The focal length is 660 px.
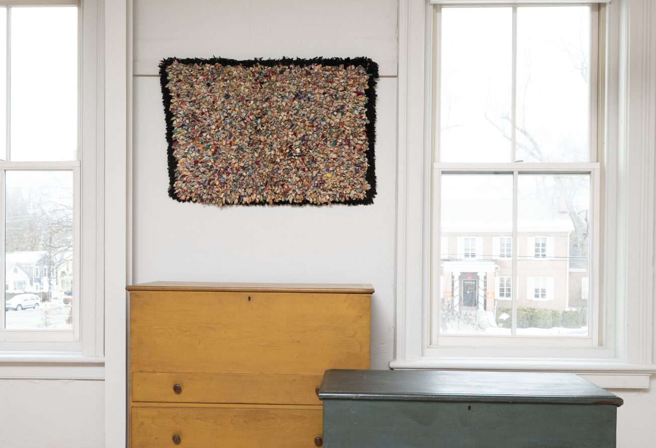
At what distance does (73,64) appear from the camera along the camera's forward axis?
3572mm

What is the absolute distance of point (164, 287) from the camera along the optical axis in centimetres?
284

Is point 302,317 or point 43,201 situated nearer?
point 302,317

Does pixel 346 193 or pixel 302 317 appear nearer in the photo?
pixel 302 317

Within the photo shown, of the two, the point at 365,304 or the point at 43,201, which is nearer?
the point at 365,304

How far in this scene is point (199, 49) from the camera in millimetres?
3470

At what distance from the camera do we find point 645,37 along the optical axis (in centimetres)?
355

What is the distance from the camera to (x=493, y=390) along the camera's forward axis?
2.42 m

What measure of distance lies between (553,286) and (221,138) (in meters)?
1.91

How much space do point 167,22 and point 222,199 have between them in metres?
0.98

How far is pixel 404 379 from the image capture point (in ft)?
8.53

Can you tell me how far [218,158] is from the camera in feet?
11.2

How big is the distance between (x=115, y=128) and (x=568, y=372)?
8.44 ft

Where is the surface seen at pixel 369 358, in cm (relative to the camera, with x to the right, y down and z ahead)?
(17, 58, 284)

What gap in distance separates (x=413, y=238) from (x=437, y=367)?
2.16 feet

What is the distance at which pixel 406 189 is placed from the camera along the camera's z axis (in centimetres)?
342

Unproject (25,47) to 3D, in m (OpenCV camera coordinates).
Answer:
(-1.68, -0.98, 3.57)

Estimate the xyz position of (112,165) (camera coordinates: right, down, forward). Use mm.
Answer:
(-1089, -293, 3258)

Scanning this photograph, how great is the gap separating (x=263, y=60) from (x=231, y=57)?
173 millimetres

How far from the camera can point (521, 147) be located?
365 cm

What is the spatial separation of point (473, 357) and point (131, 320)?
5.75 ft
